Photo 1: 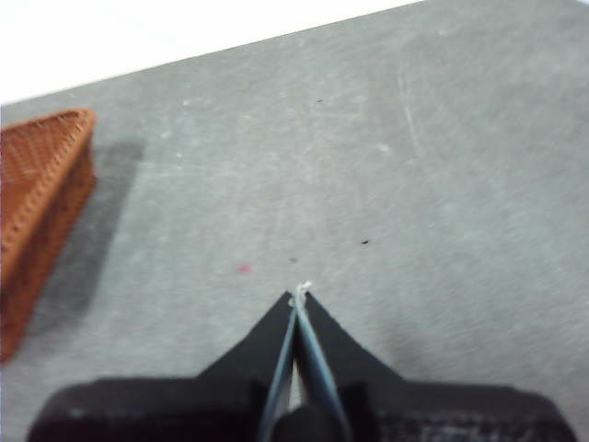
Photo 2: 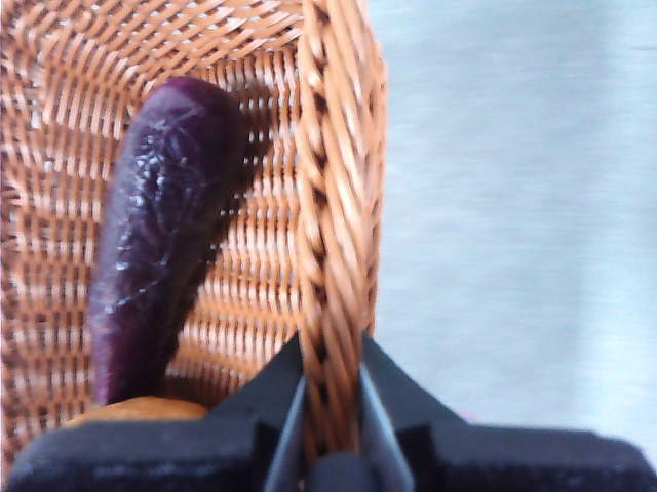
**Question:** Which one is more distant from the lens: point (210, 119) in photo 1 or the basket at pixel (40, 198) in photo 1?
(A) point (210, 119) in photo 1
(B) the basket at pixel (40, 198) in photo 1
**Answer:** (A)

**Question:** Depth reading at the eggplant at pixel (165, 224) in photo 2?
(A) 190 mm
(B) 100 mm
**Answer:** (A)

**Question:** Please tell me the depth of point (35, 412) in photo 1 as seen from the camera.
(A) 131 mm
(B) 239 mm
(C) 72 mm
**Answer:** (B)

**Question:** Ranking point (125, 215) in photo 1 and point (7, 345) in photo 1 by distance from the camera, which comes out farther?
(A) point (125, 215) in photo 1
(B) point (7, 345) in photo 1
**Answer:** (A)

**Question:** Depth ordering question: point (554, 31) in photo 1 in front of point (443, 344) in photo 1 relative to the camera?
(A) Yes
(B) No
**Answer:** (B)

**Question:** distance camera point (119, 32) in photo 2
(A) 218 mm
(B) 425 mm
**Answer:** (A)

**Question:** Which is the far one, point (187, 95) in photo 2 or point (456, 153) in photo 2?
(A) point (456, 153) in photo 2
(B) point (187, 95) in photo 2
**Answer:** (A)

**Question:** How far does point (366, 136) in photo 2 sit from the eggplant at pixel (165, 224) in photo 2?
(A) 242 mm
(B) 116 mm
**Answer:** (B)

